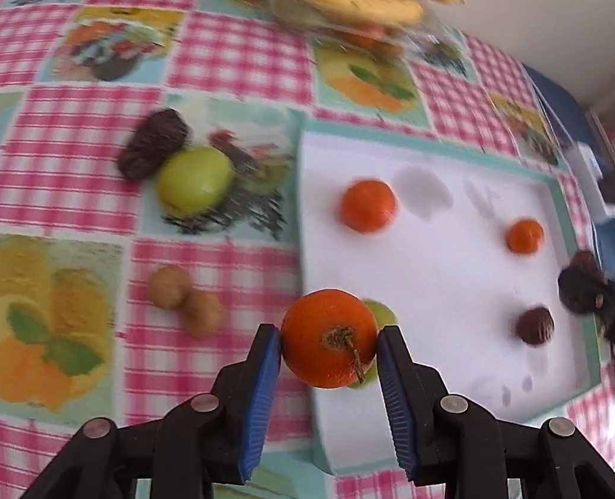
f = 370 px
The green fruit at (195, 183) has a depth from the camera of 20.3 centimeters.
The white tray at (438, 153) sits 29.0 centimeters from the camera.
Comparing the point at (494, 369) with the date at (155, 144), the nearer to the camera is the date at (155, 144).
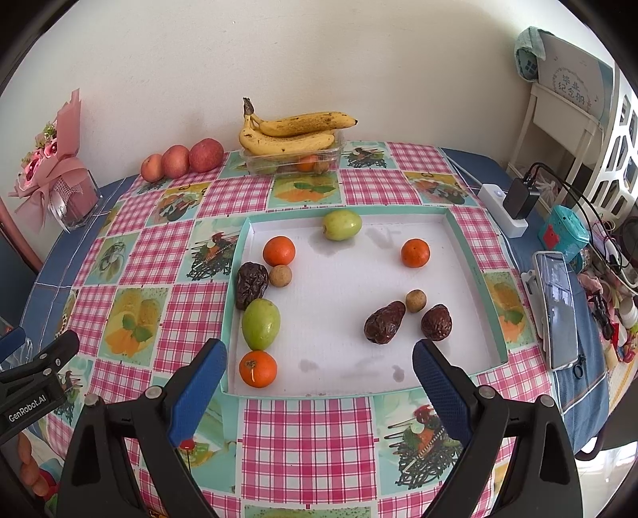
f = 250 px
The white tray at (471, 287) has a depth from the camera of 26.4 centimeters.
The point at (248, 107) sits 35.8 centimeters from the camera.
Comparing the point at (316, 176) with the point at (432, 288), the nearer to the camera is the point at (432, 288).
